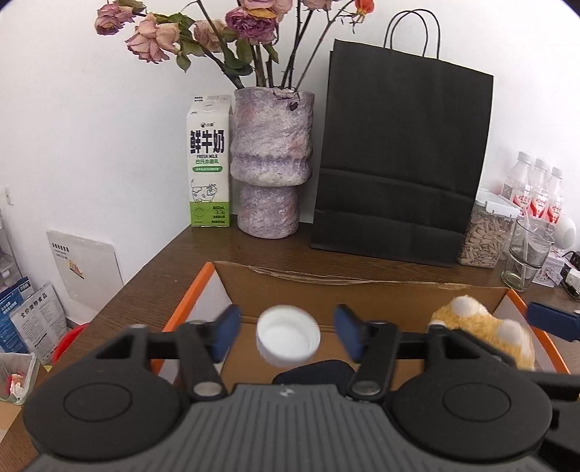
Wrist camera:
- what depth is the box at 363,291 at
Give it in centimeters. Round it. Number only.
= 25
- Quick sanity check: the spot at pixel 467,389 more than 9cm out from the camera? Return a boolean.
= False
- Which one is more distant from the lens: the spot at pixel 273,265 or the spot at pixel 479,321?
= spot at pixel 273,265
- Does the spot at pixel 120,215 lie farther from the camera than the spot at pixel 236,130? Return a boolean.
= True
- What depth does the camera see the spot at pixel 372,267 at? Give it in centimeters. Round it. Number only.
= 40
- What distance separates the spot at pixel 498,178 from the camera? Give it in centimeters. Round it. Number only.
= 42
